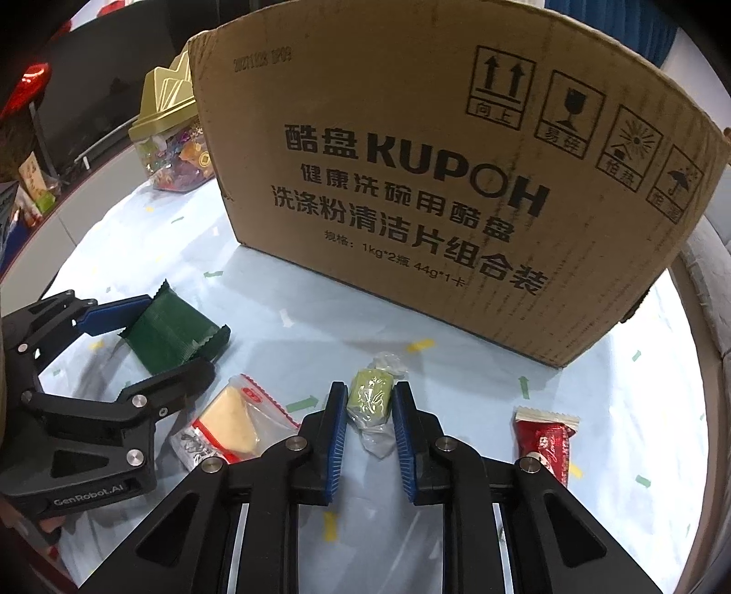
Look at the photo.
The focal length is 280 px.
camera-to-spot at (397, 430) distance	10.3 cm.
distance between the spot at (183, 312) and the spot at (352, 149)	12.5 cm.
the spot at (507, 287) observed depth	11.0 cm.
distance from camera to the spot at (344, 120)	8.3 cm.
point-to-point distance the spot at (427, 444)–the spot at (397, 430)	2.7 cm.
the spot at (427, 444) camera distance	7.7 cm.
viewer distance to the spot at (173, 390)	10.2 cm.
